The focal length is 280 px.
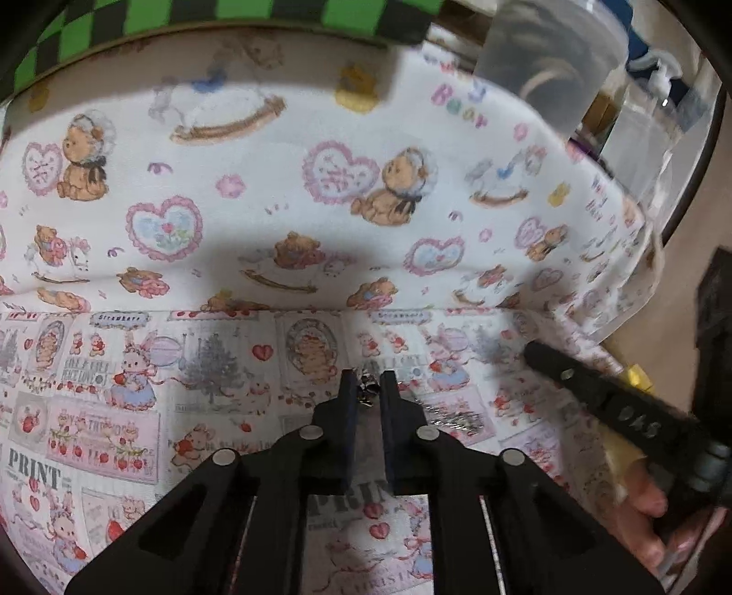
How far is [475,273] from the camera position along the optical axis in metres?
0.171

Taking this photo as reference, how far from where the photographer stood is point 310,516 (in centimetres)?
9.0

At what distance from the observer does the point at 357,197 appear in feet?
0.352

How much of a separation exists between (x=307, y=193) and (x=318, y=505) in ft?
0.414

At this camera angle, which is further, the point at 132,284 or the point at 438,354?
the point at 438,354

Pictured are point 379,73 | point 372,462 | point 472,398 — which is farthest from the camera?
point 472,398

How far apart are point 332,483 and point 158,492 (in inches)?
3.32

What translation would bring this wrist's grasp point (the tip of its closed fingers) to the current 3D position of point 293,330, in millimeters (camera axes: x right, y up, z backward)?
(-38, 21, -18)

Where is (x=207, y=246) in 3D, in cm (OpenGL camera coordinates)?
(-6.6, 2.5, -10.4)

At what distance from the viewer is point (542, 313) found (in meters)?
0.236

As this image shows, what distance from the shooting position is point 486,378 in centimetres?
16.5

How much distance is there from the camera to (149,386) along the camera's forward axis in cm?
10.2

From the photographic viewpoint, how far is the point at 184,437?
3.73 inches

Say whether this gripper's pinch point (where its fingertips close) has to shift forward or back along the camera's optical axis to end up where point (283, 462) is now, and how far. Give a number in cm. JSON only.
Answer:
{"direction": "back", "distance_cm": 6.8}

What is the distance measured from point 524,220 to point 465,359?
0.095 m

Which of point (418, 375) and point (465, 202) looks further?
point (418, 375)

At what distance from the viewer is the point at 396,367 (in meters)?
0.151

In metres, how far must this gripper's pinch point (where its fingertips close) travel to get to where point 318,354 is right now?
0.029

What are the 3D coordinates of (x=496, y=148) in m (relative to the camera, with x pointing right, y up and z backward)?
(0.059, 0.071, -0.102)

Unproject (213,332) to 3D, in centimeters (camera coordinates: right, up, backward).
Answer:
(-7.9, -1.4, -13.2)

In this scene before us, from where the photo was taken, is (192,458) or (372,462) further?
(372,462)

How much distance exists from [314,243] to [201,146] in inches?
2.51

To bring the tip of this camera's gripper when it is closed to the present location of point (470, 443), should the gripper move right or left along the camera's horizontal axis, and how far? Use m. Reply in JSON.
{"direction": "right", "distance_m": 0.058}

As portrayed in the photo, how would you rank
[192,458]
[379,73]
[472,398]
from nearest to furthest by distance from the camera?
1. [379,73]
2. [192,458]
3. [472,398]

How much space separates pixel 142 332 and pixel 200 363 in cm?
4.1

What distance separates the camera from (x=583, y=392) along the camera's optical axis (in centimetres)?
10.2

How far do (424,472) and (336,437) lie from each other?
2.7cm
